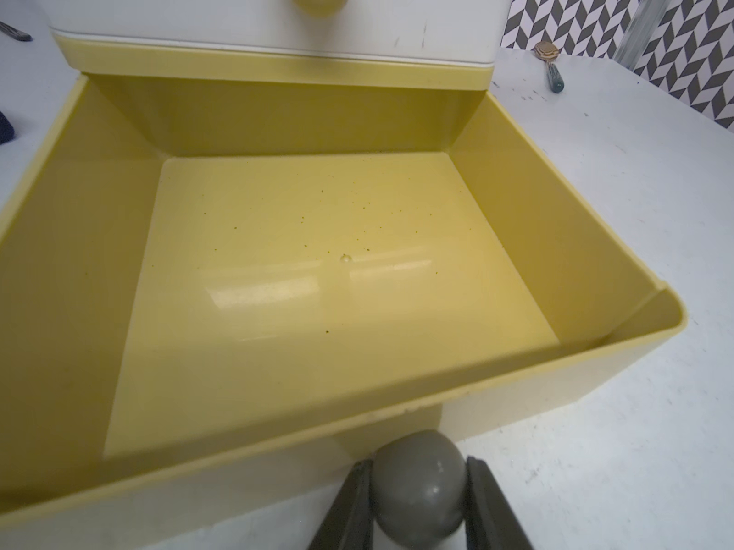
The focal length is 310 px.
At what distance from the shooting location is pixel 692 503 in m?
0.102

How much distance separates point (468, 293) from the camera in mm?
157

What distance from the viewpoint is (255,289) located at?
15.2 cm

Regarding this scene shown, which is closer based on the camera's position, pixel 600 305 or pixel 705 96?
pixel 600 305

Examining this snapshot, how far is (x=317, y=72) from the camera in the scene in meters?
0.159

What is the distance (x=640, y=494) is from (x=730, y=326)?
138 millimetres

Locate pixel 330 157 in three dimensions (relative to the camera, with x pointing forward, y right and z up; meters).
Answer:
(0.214, -0.022, 0.072)

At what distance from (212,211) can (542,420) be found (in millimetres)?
190

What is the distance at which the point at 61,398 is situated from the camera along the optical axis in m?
0.101

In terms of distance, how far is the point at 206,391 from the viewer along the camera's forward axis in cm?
12.4

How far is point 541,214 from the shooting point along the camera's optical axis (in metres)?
0.151

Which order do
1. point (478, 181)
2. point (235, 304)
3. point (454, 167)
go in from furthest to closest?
1. point (454, 167)
2. point (478, 181)
3. point (235, 304)

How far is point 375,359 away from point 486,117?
155 millimetres

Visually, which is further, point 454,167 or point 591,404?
point 454,167

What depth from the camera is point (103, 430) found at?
0.114 meters

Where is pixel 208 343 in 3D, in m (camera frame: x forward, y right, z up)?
(0.136, -0.064, -0.028)

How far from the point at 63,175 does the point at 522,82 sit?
450mm
